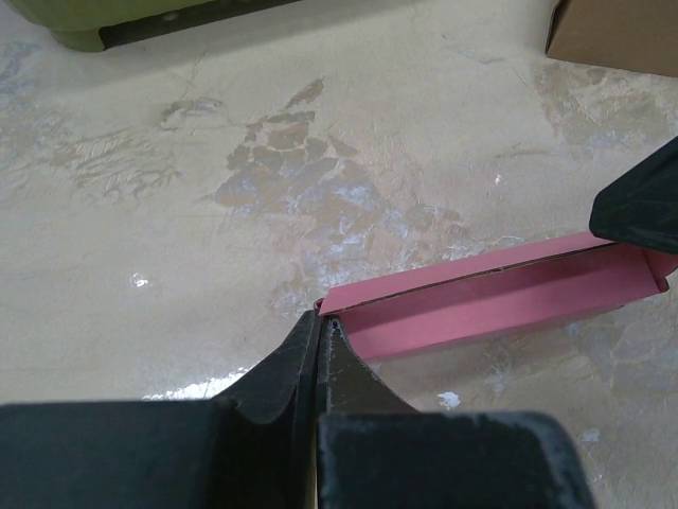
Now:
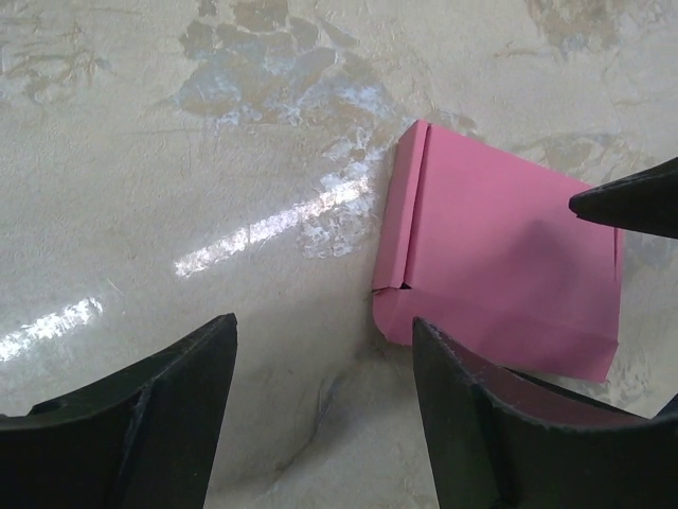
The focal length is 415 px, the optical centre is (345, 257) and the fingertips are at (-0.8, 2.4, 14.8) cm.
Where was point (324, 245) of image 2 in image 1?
[290, 307]
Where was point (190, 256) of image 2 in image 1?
[191, 300]
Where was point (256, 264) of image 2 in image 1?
[234, 314]
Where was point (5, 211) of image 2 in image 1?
[101, 259]
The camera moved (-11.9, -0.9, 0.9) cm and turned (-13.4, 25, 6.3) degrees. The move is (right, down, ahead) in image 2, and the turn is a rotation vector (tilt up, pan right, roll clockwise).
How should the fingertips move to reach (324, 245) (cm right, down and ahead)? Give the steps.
In image 1: (290, 307)
Lens distortion: small
With the camera's turn undone = (290, 307) rotated by (13.4, -25, -6.3) degrees = (82, 226)
Shift in x = 82 − 324 = -242 px
Pixels from centre = 82 − 345 = -263 px
Depth = (focal length × move right − pixels from centre × move ahead) ÷ shift = (415 × (-11.9) − (-263) × 0.9) ÷ (-242) = (-4938.5 − (-236.7)) ÷ (-242) = -4701.8 ÷ (-242) = 19.4 cm
Right of the camera = (x − centre x) × depth ÷ focal length = (324 − 345) × 19.4 ÷ 415 = -1.0 cm
Down from the camera = (y − centre y) × depth ÷ focal length = (245 − 257) × 19.4 ÷ 415 = -0.6 cm
From the fingertips = (right, down, depth) − fingertips = (-1.0, -0.6, 19.4) − (-0.8, 2.4, 14.8) = (-0.2, -3.0, 4.6) cm
Is that point where the fingertips would close? no
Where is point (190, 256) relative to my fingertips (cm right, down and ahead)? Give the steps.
In image 1: (191, 300)
Lens distortion: small
With the camera's turn undone = (191, 300) rotated by (13.4, -25, -6.3) degrees = (-72, 234)
Shift in x = -72 − 190 = -262 px
Pixels from centre = -72 − 345 = -417 px
Depth = (focal length × move right − pixels from centre × move ahead) ÷ shift = (415 × (-11.9) − (-417) × 0.9) ÷ (-262) = (-4938.5 − (-375.3)) ÷ (-262) = -4563.2 ÷ (-262) = 17.4 cm
Right of the camera = (x − centre x) × depth ÷ focal length = (190 − 345) × 17.4 ÷ 415 = -6.5 cm
Down from the camera = (y − centre y) × depth ÷ focal length = (256 − 257) × 17.4 ÷ 415 = 0.0 cm
From the fingertips = (right, down, depth) − fingertips = (-6.5, 0.0, 17.4) − (-0.8, 2.4, 14.8) = (-5.7, -2.4, 2.6) cm
Is that point where the fingertips would close? no
